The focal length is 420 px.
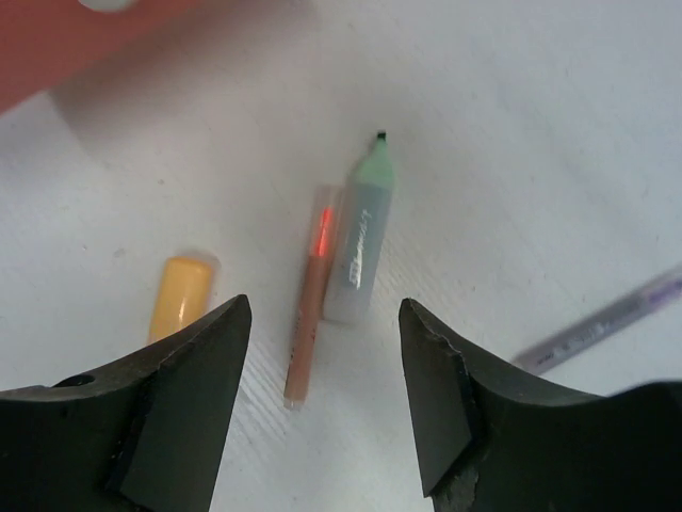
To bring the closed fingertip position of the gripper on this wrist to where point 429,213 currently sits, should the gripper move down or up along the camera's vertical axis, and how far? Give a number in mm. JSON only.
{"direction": "up", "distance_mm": 43}

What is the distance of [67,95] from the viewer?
230 mm

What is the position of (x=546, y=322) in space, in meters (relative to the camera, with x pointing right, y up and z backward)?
(0.113, -0.033, -0.229)

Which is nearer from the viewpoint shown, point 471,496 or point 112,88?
point 471,496

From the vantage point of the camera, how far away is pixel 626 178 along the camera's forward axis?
233 millimetres

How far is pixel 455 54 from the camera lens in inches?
9.25

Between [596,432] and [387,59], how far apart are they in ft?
0.77

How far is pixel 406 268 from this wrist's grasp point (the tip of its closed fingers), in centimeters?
9.1

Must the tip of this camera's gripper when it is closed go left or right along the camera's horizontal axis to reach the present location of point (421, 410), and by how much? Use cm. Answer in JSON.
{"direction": "right", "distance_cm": 2.7}

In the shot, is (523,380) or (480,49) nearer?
(523,380)

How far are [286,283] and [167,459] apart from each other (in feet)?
0.49

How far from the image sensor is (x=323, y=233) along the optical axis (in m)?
0.23

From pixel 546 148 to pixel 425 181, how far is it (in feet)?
0.23

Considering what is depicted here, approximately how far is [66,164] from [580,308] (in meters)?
0.29

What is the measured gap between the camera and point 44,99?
9.03 inches

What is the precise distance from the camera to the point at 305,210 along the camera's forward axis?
229 millimetres

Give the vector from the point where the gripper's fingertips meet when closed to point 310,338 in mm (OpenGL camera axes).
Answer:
(-10, -24, -74)

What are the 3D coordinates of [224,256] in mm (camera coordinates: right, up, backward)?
(-64, 3, -227)

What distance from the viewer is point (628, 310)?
0.751ft

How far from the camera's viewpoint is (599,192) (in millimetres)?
232

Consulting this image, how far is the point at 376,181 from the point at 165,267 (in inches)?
4.64

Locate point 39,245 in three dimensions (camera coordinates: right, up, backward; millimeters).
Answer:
(-165, 9, -226)

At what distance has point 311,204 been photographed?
0.23 meters

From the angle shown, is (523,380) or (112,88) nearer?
(523,380)

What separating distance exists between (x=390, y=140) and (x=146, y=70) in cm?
14.2
